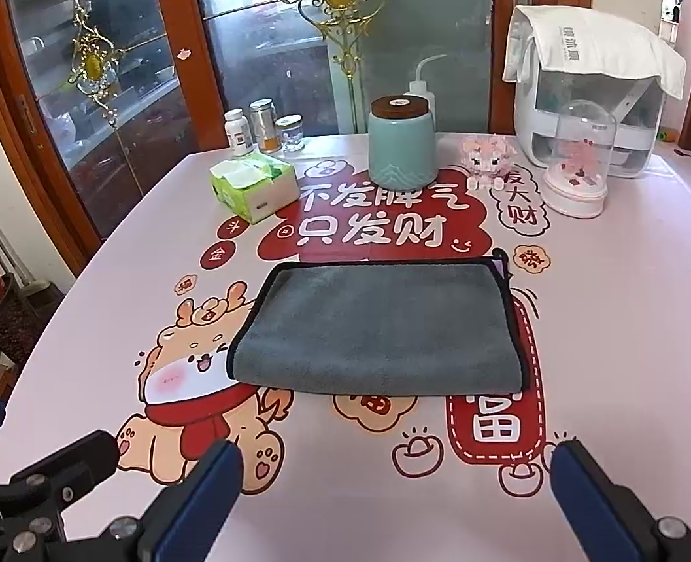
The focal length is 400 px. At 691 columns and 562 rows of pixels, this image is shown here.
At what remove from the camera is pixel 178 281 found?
55.8cm

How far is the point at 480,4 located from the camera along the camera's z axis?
62.9 cm

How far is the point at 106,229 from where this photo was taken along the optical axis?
1.305m

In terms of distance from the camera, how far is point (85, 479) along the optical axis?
0.108 meters

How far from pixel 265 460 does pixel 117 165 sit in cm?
134.7

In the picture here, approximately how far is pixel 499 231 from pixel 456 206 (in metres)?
0.085

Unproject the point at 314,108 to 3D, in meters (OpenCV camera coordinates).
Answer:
(-0.079, -0.397, 0.862)

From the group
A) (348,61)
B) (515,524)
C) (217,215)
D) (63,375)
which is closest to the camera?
(515,524)

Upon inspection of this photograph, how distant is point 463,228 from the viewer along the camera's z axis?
0.544 m

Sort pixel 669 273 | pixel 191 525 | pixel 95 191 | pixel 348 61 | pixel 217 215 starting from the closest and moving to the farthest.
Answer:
1. pixel 191 525
2. pixel 669 273
3. pixel 217 215
4. pixel 348 61
5. pixel 95 191

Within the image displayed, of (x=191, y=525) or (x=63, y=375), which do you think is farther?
(x=63, y=375)

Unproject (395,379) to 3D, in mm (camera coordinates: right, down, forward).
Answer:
(45, 91, 361)

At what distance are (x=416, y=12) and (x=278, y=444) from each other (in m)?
0.796

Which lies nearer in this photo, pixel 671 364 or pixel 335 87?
pixel 671 364

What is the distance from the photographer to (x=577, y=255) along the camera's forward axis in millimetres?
474

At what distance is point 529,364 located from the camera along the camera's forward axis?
0.338m

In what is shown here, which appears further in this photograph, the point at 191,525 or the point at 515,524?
the point at 515,524

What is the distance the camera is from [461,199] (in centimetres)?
59.7

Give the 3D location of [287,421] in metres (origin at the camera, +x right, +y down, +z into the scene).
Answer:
(-0.059, 0.133, 0.367)

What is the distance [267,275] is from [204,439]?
238 millimetres

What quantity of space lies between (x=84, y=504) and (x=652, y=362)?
2.139ft

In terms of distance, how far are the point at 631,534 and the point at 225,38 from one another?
98.5 cm

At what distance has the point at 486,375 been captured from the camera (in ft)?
1.129
